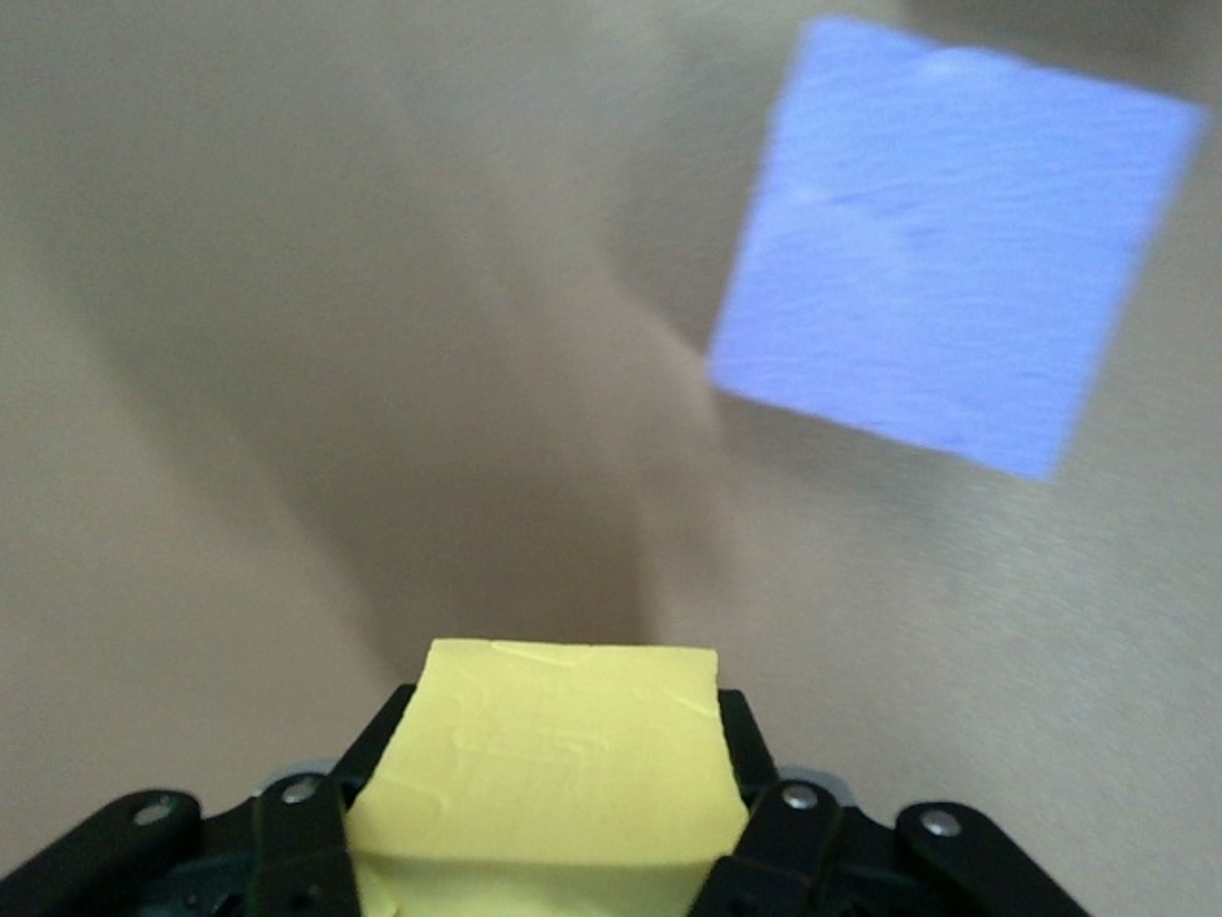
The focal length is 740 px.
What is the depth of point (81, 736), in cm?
23.3
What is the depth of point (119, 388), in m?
0.21
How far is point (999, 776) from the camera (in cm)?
19.4
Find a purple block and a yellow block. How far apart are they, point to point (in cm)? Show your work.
Purple block: at (955, 239), depth ~ 11.3 cm
Yellow block: at (552, 755), depth ~ 12.7 cm
Offset in the image plane ~ 10.6 cm
Depth offset = 12.7 - 11.3 = 1.4 cm
Straight-line distance = sqrt(offset in the image plane**2 + depth offset**2) = sqrt(10.6**2 + 1.4**2) = 10.7 cm
